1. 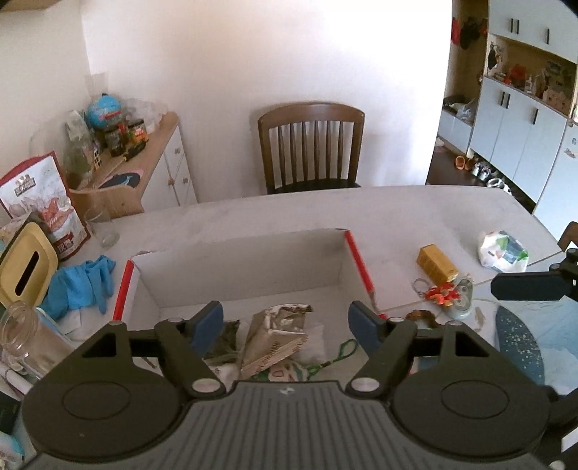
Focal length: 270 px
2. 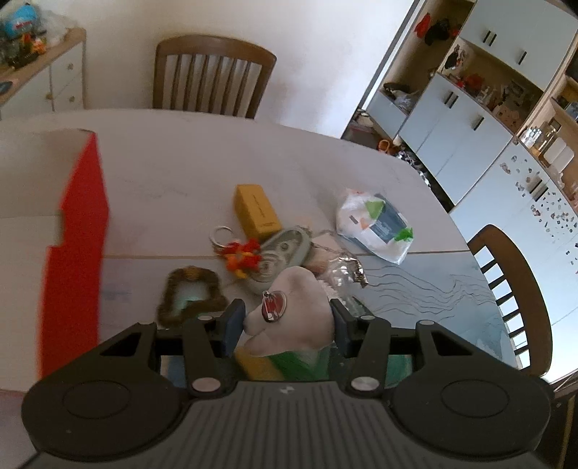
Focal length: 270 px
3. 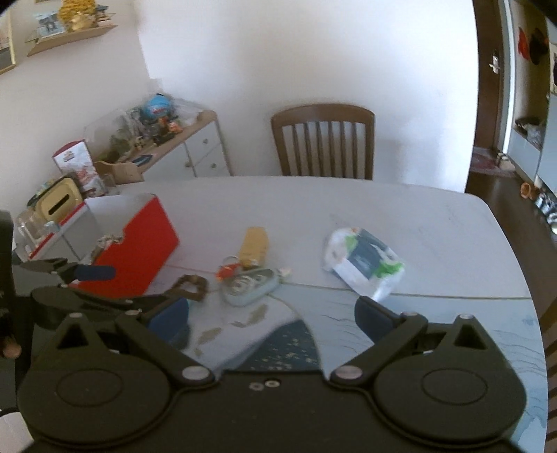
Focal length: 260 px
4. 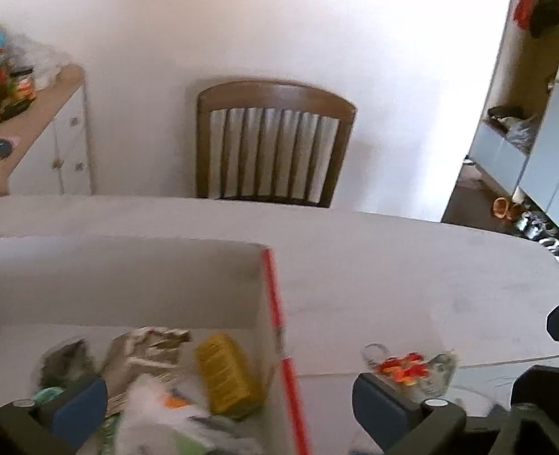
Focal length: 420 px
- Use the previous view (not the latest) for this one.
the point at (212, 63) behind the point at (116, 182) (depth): 19.4 centimetres.
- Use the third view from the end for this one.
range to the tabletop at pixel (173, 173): 32.5 centimetres.
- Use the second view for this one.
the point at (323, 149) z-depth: 48.1 centimetres.
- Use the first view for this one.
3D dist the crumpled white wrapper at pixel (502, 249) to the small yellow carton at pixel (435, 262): 15.5 centimetres.
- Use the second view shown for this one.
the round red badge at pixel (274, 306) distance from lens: 13.0 centimetres.
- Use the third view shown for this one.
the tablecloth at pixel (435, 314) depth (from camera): 26.9 centimetres.
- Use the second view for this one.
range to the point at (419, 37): 200.8 centimetres.
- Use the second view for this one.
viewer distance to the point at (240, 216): 30.6 centimetres.
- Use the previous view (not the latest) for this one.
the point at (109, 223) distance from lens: 52.1 centimetres.
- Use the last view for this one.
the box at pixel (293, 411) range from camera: 23.9 centimetres.
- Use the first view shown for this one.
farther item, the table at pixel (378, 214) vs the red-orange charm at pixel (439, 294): The table.
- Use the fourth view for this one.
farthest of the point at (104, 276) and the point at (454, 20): The point at (454, 20).
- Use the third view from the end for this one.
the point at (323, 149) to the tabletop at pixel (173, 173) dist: 27.8 centimetres.
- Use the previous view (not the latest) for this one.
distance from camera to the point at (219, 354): 29.0 centimetres.
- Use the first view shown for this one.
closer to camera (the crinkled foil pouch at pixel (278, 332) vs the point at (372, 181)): The crinkled foil pouch at pixel (278, 332).
